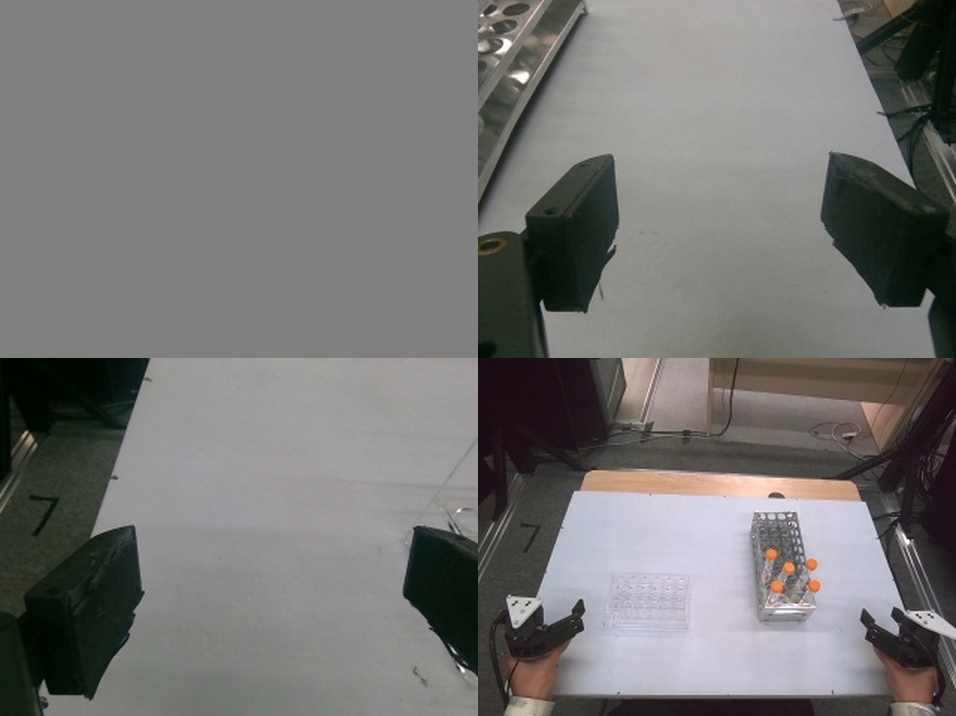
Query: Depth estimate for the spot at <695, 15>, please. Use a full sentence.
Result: From the viewpoint of this photo, the spot at <695, 15> is 296 millimetres away.
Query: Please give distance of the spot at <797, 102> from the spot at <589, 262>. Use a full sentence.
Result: Going straight from the spot at <797, 102> to the spot at <589, 262> covers 181 millimetres.
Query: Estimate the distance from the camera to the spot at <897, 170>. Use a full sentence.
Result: The image puts the spot at <897, 170> at a depth of 186 millimetres.
